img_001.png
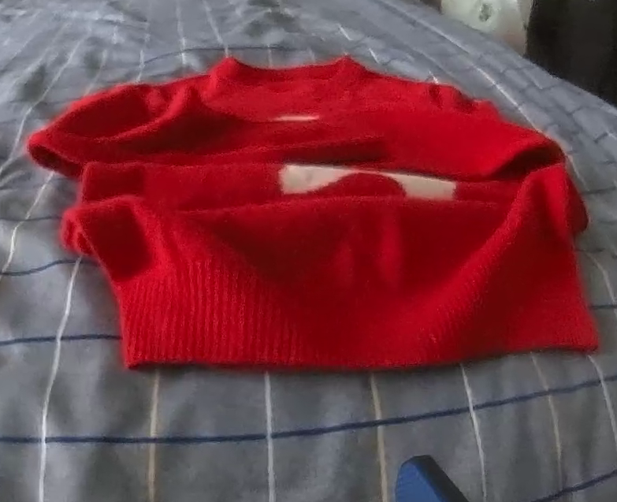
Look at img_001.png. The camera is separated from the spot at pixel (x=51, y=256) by 24 cm.
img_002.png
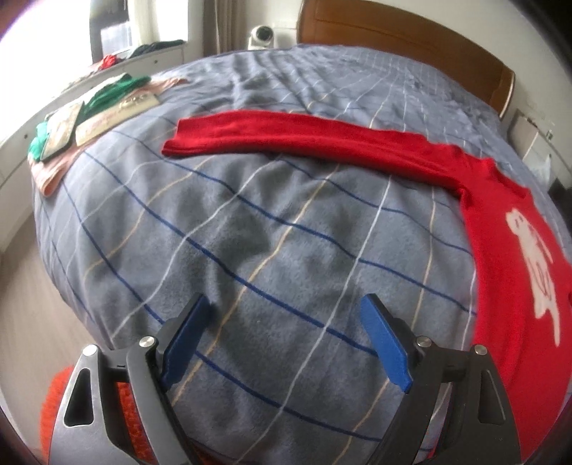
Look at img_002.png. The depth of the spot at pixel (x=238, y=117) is 21 cm.
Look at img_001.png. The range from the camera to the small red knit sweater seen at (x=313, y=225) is 25 cm.
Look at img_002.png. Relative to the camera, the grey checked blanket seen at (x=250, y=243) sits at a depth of 13 cm.
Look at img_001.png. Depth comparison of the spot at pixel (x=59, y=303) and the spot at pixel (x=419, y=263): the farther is the spot at pixel (x=419, y=263).
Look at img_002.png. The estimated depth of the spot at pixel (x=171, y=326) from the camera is 8 cm.
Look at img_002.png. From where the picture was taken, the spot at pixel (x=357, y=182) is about 17 cm away.
